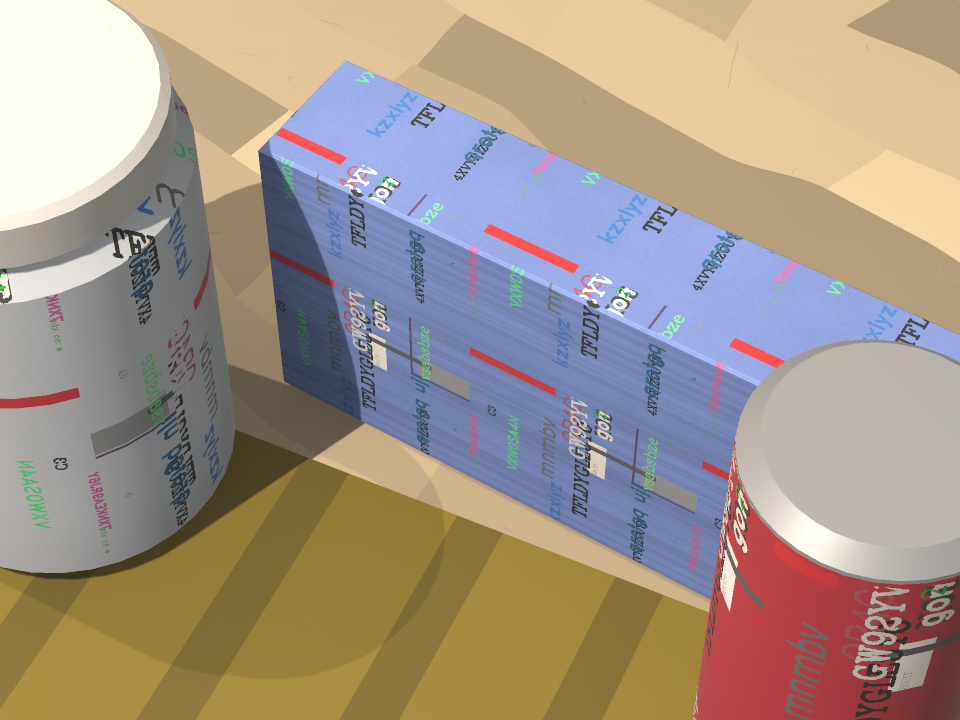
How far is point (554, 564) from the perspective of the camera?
52.9 cm

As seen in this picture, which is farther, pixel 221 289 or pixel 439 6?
pixel 439 6

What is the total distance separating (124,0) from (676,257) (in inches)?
9.81

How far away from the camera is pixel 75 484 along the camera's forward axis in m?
0.495

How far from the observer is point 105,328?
18.14 inches

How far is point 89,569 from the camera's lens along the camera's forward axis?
52.1cm

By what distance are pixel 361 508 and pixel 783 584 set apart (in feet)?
0.572

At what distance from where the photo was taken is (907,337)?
1.516 feet

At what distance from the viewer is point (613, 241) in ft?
1.572

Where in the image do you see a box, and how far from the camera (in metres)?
(535, 315), 0.482 metres

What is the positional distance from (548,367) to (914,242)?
5.87 inches

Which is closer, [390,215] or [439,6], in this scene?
[390,215]

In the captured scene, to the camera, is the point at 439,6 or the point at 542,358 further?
the point at 439,6

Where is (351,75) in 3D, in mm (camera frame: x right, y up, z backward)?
(-30, 66, -512)

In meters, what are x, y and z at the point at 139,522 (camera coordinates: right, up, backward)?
(-0.080, -0.038, -0.515)

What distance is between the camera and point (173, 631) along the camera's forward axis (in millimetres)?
517

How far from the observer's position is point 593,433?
0.501 m

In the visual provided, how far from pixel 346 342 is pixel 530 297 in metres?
0.071
